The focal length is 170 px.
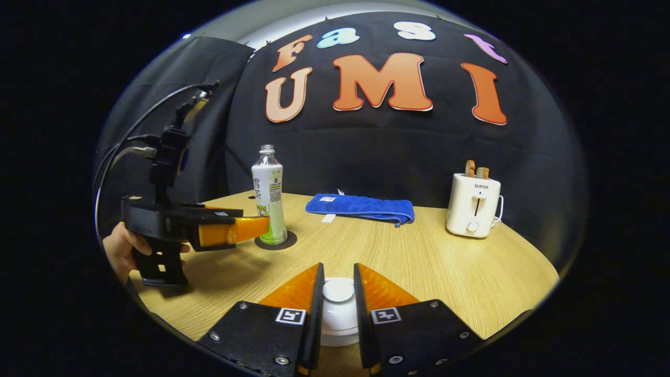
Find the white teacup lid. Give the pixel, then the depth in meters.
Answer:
(338,289), 0.105 meters

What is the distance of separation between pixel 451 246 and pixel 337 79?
711mm

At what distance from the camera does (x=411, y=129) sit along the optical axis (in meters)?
0.458

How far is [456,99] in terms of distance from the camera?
0.342 m

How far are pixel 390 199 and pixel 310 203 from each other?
27.6cm

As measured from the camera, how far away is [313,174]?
26.32 inches

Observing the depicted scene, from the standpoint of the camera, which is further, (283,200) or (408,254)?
(283,200)

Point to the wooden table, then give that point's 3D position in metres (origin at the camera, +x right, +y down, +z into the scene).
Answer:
[445,272], at (0.174, 0.145, 0.195)

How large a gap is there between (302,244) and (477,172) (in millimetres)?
508

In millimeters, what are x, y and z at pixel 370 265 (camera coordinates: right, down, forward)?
(55, 134, 244)

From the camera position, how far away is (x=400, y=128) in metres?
0.473

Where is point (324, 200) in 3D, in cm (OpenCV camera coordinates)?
(-3.8, 2.9, 54.5)

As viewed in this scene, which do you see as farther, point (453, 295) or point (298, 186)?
point (298, 186)

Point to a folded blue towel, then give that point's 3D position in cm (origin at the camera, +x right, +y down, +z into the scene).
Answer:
[361, 208], at (7.2, 5.1, 47.6)

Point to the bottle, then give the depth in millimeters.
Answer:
(268,196), 280 millimeters

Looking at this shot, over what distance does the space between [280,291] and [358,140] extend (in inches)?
21.72

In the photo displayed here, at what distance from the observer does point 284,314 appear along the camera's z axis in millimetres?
60

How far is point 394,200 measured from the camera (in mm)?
529

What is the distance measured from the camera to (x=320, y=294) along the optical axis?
0.319 feet

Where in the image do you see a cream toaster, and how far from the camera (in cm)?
(473, 205), 26.6 cm

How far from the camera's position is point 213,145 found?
723 millimetres

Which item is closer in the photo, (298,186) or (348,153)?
(348,153)
